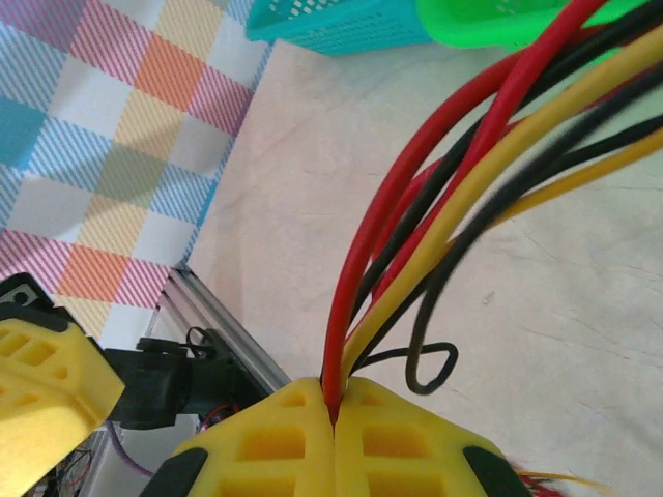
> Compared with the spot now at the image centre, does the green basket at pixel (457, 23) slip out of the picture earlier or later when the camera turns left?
Earlier
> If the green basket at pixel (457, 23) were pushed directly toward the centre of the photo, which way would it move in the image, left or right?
Left
